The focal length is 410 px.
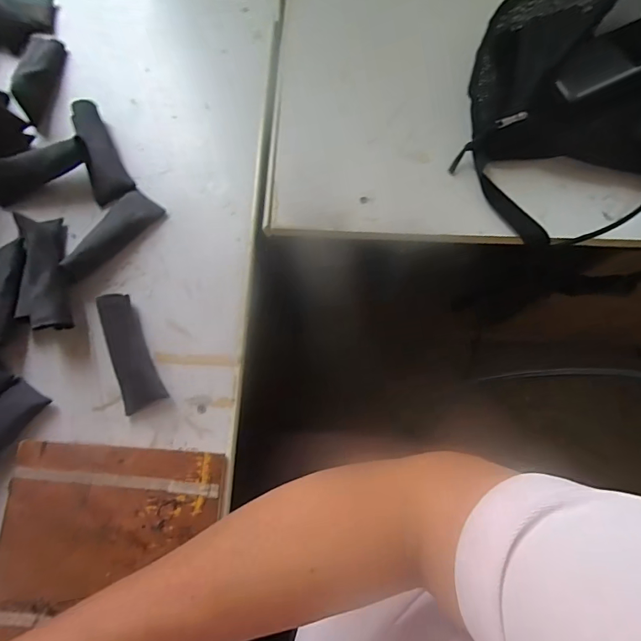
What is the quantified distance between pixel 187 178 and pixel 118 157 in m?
0.078

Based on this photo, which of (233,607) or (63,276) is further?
(63,276)

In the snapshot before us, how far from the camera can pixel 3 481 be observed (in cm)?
35.8

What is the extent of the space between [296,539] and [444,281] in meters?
0.728

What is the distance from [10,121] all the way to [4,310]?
0.668ft

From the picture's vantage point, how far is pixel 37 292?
0.363m

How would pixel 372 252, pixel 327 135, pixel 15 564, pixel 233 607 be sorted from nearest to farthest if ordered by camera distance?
pixel 233 607
pixel 15 564
pixel 327 135
pixel 372 252

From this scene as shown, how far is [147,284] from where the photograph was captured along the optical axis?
1.332 ft

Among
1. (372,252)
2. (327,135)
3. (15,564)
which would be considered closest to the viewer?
(15,564)

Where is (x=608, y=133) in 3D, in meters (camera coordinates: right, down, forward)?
(0.284, -0.184, 0.403)

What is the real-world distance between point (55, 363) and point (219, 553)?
0.293 meters

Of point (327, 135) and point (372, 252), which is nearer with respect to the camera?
point (327, 135)

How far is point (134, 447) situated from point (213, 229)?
0.220 metres

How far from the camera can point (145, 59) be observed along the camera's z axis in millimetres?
474

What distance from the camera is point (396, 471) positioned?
0.202m

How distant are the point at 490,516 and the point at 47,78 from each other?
56.3cm

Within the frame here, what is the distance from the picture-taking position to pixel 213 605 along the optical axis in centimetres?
17.8

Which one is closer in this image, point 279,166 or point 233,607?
point 233,607

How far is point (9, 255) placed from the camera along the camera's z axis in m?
0.389

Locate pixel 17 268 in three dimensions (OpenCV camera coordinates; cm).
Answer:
(-28.7, -4.9, 38.7)

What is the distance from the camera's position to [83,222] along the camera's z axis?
0.426m

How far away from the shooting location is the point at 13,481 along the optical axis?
354 millimetres

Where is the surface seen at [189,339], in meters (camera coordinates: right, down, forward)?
(-0.126, 0.018, 0.394)
